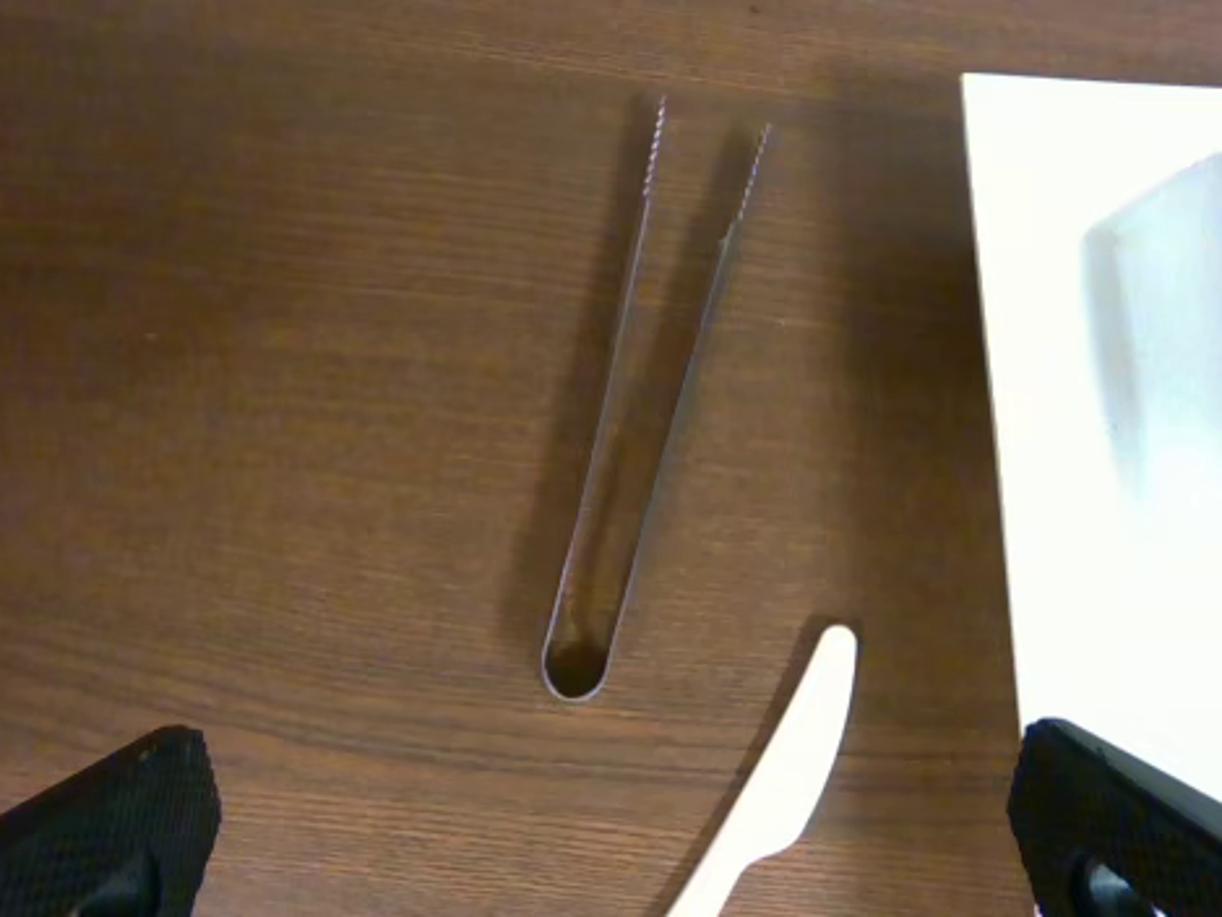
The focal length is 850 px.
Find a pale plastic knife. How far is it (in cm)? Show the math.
Location: (769, 811)
Endpoints: (748, 780), (810, 815)
Apparent size = √((810 - 748)² + (815 - 780)²) = 71 px
Actual size ≈ 2.2 cm
Distance = focal length × actual size / apparent size = 850 × 2.2 / 71 = 26.3 cm
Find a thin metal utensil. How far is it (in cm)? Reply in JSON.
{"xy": [574, 660], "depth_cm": 28.4}
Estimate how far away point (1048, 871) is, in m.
0.09
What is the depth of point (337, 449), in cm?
30.0
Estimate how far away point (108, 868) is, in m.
0.08
